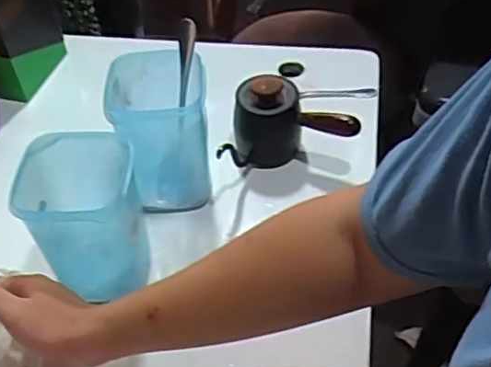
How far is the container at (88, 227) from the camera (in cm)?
56.7
